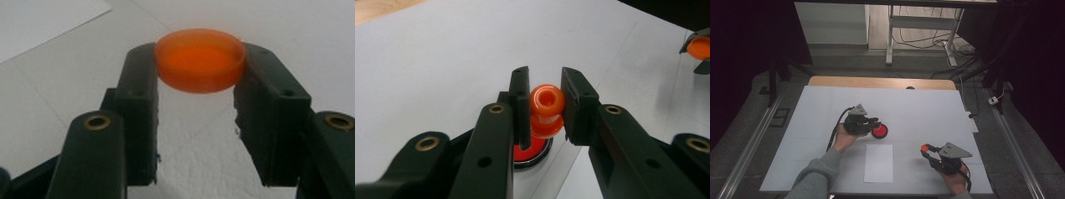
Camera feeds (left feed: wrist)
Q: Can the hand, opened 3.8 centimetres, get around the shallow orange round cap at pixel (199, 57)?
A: Yep
